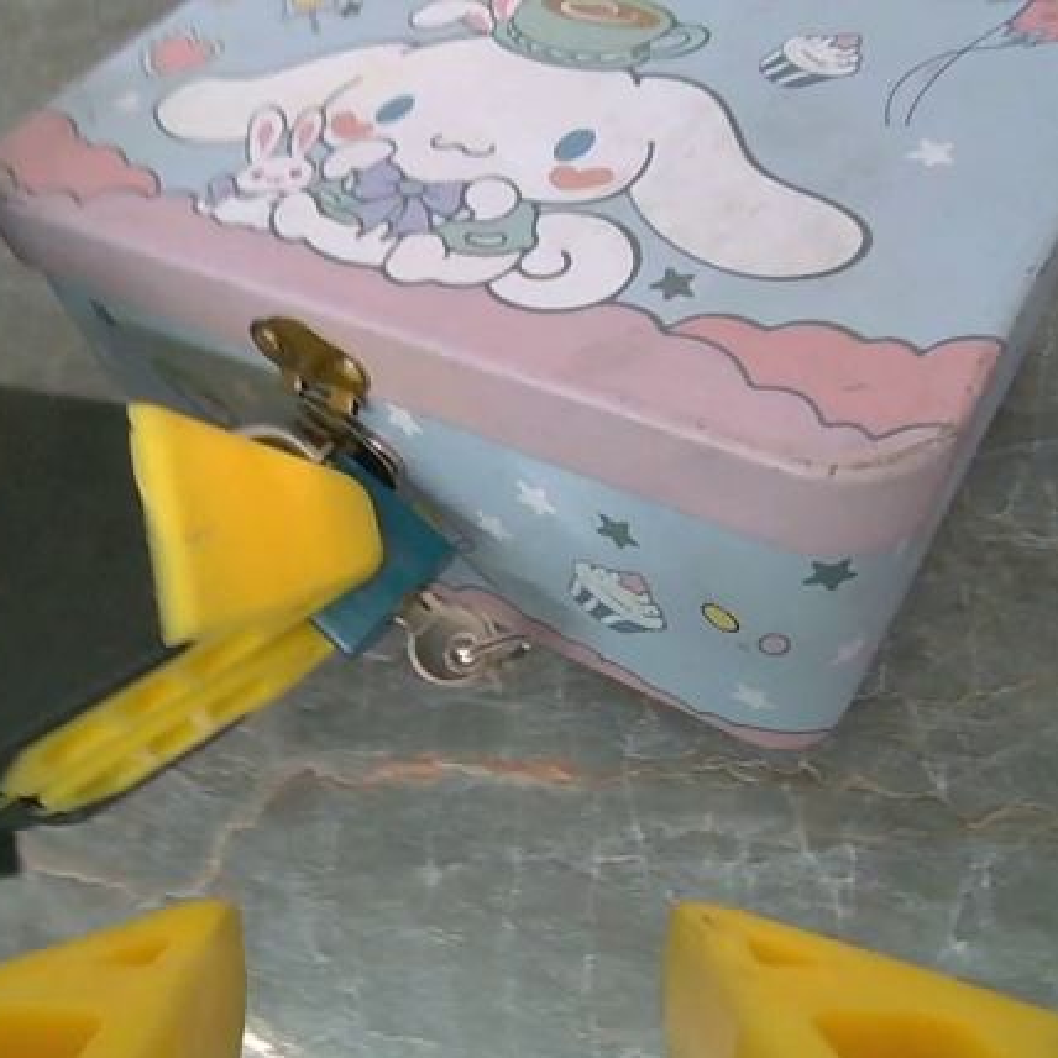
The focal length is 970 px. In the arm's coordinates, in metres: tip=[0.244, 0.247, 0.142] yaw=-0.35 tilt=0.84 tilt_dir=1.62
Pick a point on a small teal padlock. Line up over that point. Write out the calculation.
Small teal padlock: at (418, 550)
Going straight down, the gripper lands at: (695, 915)
Offset right in the picture: about -0.023 m
Offset up in the picture: about 0.057 m
Picture right, in the arm's axes = (cos(yaw), sin(yaw)) = (cos(-0.35), sin(-0.35)) = (0.939, -0.343)
Picture up, in the arm's axes = (-sin(yaw), cos(yaw)) = (0.343, 0.939)
Move = offset right * picture right + offset up * picture up = -0.023 * (0.939, -0.343) + 0.057 * (0.343, 0.939) = (-0.002, 0.061) m
Target = tip + move = (0.244, 0.247) + (-0.002, 0.061) = (0.242, 0.308) m
Distance to move = sqrt((-0.002)^2 + 0.061^2) = 0.061 m
Lined up before the move (within 0.02 m)? 0.061 >= 0.02, so no
